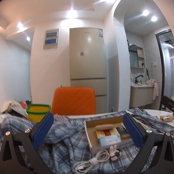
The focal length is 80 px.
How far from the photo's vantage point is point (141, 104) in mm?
1407

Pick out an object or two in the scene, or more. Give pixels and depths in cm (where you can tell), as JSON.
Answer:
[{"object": "white cable", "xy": [94, 159]}, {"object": "rumpled plaid cloth", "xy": [64, 142], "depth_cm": 24.1}]

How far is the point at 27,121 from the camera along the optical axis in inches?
6.95

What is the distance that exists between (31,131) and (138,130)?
11.0 cm

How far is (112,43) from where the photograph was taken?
136.5cm

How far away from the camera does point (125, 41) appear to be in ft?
4.054

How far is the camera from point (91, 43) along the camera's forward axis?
1.095 m

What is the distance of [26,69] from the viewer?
8.732 feet

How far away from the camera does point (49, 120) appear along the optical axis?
3.75 inches

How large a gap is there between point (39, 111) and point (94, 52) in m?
1.028

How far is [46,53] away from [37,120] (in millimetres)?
1570

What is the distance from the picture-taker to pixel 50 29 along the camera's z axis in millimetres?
1423

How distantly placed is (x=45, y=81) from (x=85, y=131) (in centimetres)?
150.1

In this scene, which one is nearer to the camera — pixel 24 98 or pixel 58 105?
pixel 58 105

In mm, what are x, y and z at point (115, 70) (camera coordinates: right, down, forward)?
(511, -302, 1423)

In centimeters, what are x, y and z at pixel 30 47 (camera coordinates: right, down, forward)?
(-225.1, -160.3, 240.0)

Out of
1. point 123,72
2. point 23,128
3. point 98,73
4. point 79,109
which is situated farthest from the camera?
point 123,72

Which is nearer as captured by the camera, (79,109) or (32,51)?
(79,109)
